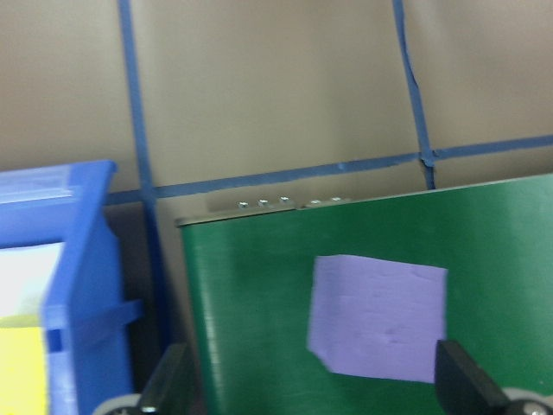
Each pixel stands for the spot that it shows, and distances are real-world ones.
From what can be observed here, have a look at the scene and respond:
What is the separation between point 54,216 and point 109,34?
0.551ft

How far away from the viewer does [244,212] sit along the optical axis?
0.263 metres

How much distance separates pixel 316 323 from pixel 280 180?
4.97 inches

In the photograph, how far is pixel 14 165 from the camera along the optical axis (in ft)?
1.053

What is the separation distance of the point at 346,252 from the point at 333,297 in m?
0.030

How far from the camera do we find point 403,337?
0.253m

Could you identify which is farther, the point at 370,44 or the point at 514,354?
the point at 370,44

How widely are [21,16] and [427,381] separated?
0.420m

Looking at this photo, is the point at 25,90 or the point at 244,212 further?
the point at 25,90

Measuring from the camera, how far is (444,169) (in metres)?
0.344

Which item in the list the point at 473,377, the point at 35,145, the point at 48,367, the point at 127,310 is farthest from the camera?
the point at 35,145

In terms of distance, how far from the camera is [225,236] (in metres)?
0.260

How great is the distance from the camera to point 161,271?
12.58 inches

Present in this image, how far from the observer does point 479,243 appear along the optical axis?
27.2 cm

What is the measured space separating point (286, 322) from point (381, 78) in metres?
0.224

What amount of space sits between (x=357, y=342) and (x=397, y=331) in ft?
0.087

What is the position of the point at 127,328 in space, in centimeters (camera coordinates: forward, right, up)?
(30.5, -11.7, -9.2)

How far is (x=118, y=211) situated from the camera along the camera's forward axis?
32.2 centimetres

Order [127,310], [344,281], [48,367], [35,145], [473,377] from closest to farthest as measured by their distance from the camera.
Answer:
[473,377], [48,367], [344,281], [127,310], [35,145]

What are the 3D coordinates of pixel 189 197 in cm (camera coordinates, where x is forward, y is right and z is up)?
(32.7, -7.4, 0.8)

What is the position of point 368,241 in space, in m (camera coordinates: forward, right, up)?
(0.266, 0.059, -0.023)

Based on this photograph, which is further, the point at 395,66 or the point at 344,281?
the point at 395,66

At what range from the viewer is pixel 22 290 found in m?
0.283
